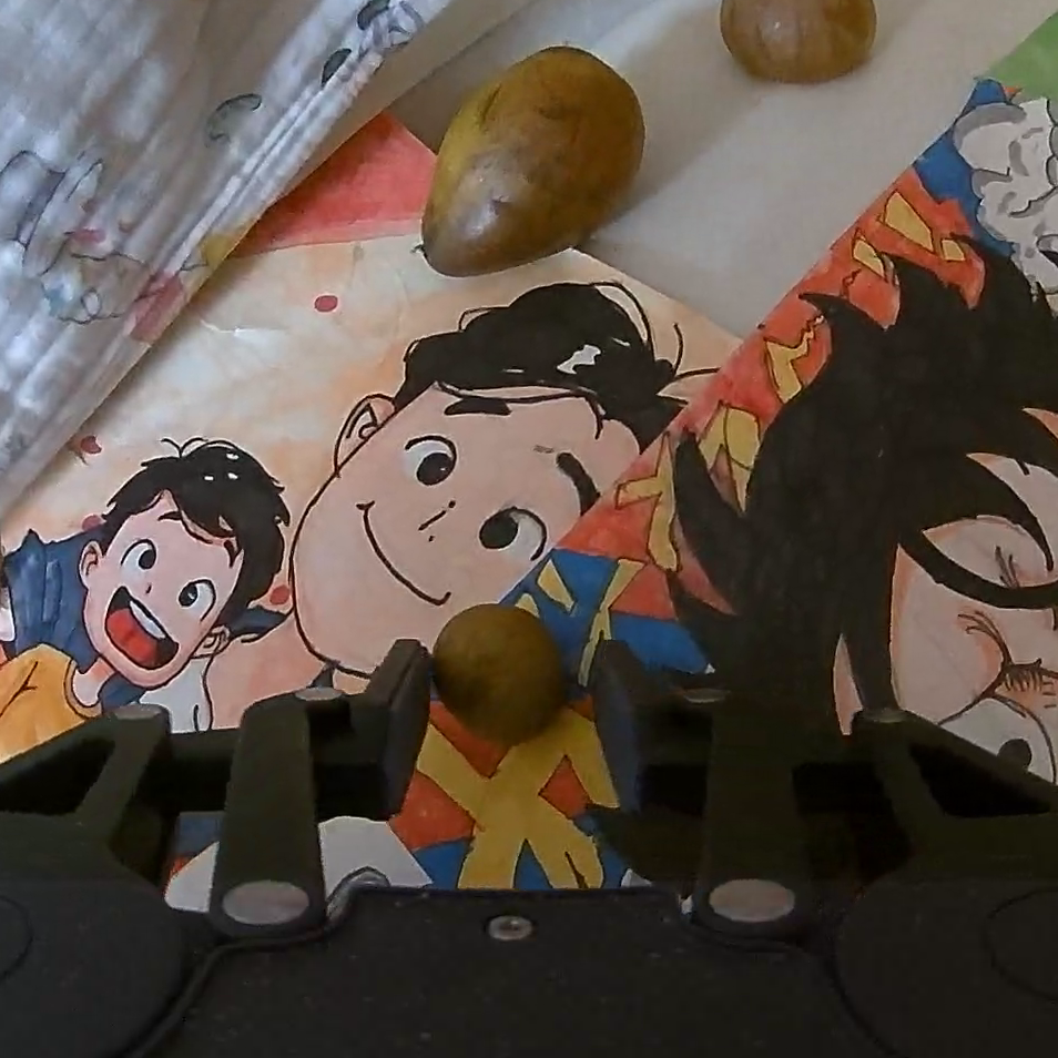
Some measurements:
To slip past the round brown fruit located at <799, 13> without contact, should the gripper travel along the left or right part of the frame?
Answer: left
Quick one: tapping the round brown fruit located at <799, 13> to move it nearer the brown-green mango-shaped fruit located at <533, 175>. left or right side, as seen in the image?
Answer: right
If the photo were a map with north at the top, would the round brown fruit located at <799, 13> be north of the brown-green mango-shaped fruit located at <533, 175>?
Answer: yes
